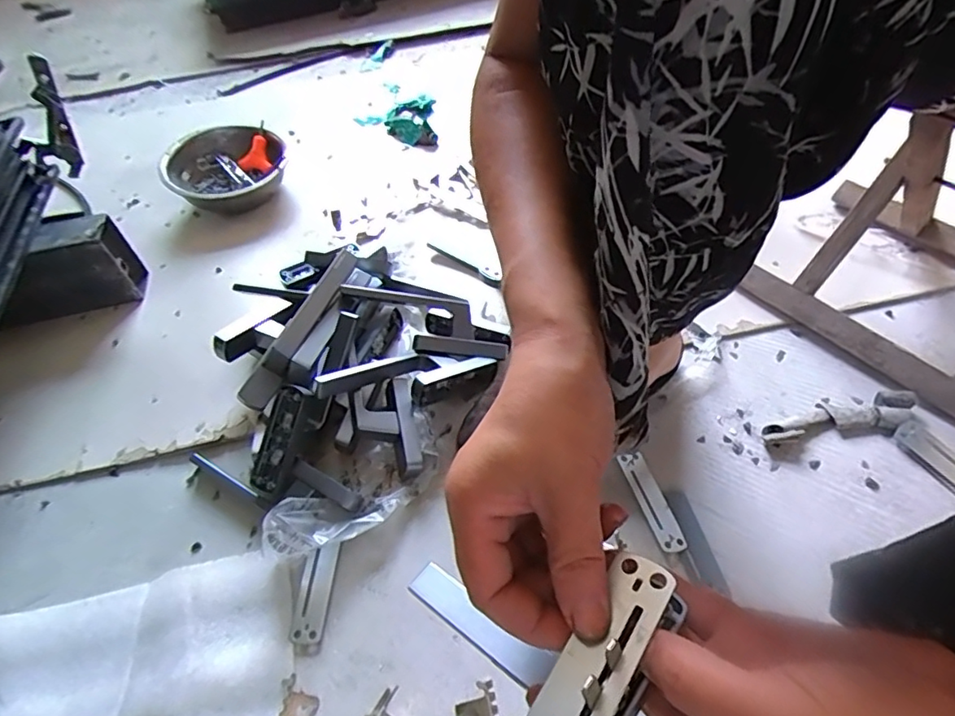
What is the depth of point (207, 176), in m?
0.799
